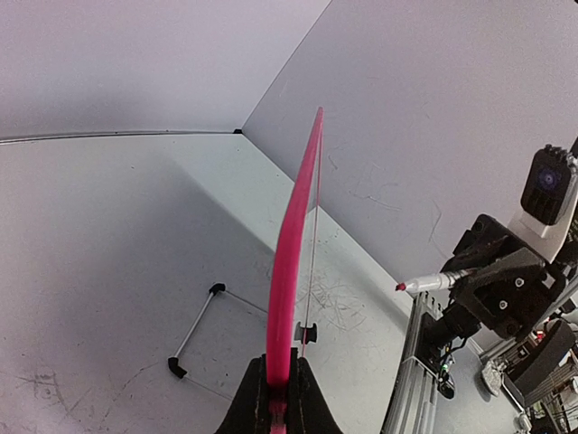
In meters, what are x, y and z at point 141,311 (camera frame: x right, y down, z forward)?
(-0.166, 0.119, 0.327)

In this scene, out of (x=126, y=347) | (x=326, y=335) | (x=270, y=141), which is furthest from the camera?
(x=270, y=141)

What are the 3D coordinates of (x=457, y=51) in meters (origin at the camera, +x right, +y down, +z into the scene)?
(0.455, -0.411, 0.632)

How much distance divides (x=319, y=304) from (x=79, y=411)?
0.42 metres

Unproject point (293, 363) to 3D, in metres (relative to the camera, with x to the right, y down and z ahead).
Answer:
(0.004, 0.044, 0.082)

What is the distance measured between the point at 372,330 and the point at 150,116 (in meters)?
0.66

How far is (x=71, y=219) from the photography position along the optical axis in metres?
0.35

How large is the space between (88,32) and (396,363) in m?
0.81

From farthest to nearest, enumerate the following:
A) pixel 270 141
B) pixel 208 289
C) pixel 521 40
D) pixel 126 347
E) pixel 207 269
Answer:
pixel 270 141 > pixel 521 40 > pixel 207 269 > pixel 208 289 > pixel 126 347

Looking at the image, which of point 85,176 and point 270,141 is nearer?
point 85,176

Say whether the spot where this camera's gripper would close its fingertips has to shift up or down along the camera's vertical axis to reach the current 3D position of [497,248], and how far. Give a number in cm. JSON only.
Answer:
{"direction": "up", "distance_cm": 2.5}

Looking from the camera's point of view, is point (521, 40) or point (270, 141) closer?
point (521, 40)

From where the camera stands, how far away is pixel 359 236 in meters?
0.84

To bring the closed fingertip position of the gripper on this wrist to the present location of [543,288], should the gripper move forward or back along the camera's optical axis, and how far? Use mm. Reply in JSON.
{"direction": "forward", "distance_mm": 73}

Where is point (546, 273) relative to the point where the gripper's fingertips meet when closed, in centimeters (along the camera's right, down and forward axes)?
(19.9, -0.5, 7.4)

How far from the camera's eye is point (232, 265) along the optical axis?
488 millimetres

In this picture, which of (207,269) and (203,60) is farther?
(203,60)

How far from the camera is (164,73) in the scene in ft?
1.88

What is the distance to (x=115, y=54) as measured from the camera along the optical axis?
0.45 meters

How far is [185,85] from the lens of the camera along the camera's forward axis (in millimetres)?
645

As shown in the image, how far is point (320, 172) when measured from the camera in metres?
0.88

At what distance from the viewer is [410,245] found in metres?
0.78

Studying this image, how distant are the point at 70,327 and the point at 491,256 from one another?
1.278 ft

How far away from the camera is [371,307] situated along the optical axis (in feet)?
2.04

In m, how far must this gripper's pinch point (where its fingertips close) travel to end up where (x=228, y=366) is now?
0.29

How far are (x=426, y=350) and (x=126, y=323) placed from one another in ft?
1.94

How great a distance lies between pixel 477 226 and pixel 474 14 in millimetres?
730
